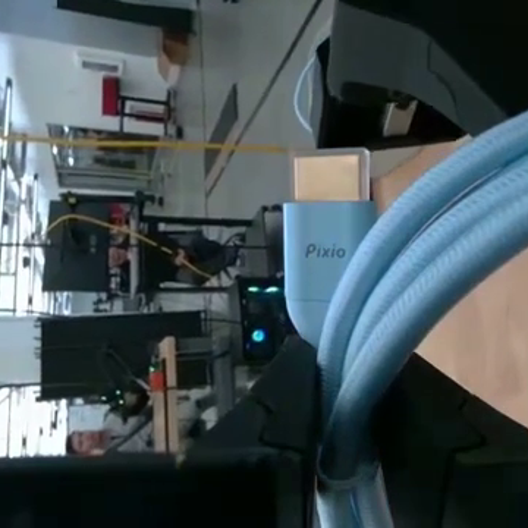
which way must the coil travel sideways to end up centred in the photo?
left
To bring the gold plug over to the connector, does the robot need to move it down or up in the image?
down
camera frame: the location of the coil seen at (368,365) relative to the gold plug seen at (327,178), as left/right, up/down, forward/back distances? Measure in inches. Count right and down and forward as positive.
(0.2, 1.4, -0.9)
